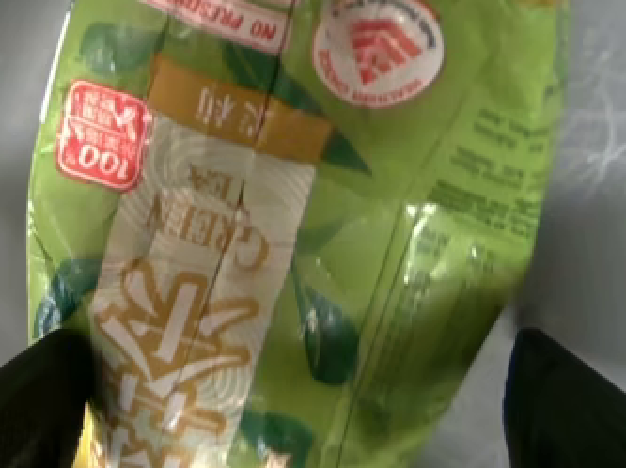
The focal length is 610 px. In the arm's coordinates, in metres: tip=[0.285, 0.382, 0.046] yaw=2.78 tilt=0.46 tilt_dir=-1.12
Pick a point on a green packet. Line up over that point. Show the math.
Green packet: at (292, 158)
Spot straight below the gripper: (278, 364)
Offset right in the image ≈ 0.006 m
Offset up in the image ≈ 0.034 m
Image right, in the arm's axes = (cos(yaw), sin(yaw)) = (cos(2.78), sin(2.78)) = (-0.935, 0.354)
Image up, in the arm's axes = (-sin(yaw), cos(yaw)) = (-0.354, -0.935)
Move = offset right × image right + offset up × image up = 0.006 × (-0.935, 0.354) + 0.034 × (-0.354, -0.935) = (-0.018, -0.030) m
New position = tip + move = (0.285, 0.382) + (-0.018, -0.030) = (0.267, 0.352) m
Distance to move = √((-0.018)² + (-0.030)²) = 0.035 m
Lined up already (within 0.02 m)? 0.035 ≥ 0.02, so no
